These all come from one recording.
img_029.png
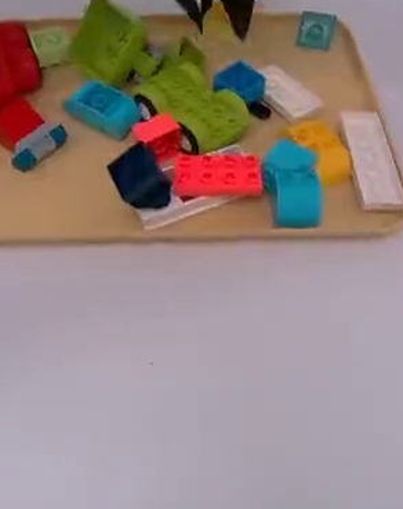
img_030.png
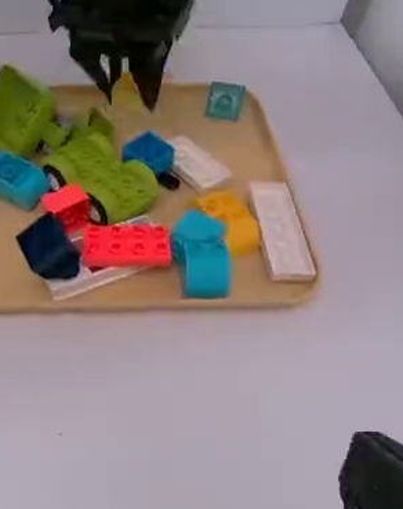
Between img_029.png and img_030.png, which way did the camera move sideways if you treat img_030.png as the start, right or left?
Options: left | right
left
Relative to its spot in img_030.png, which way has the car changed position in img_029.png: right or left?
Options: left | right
right
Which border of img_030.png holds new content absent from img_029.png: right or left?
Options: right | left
right
